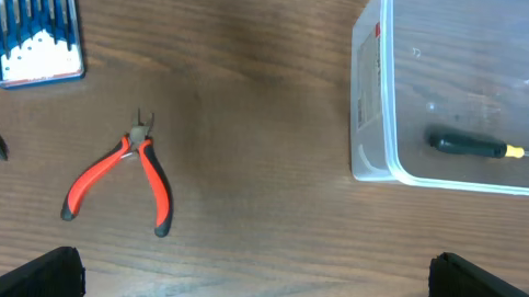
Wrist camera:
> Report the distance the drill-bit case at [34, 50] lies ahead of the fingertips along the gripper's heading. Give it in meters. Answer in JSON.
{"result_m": 0.245}
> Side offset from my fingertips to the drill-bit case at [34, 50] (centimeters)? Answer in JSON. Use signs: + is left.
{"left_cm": 19.8}
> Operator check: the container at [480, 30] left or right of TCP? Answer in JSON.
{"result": "right"}
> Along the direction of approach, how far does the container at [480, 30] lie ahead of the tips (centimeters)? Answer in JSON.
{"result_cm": 32.2}
